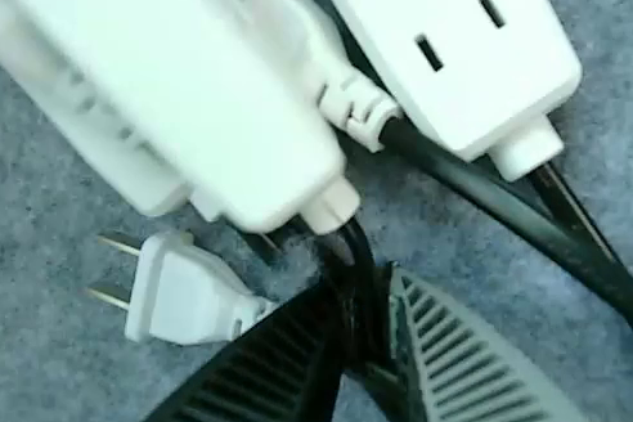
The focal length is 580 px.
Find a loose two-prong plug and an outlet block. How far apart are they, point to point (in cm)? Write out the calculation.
Loose two-prong plug: pixel (182, 288), depth ≈ 13.7 cm
Outlet block: pixel (444, 18), depth ≈ 10.3 cm
Gap in the image plane ≈ 7.9 cm
Depth gap = 13.7 - 10.3 = 3.4 cm
Distance = √(gap in the image plane² + depth gap²) = √(7.9² + 3.4²) = 8.6 cm
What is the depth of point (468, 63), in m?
0.103
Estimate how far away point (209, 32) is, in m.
0.094
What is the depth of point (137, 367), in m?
0.148
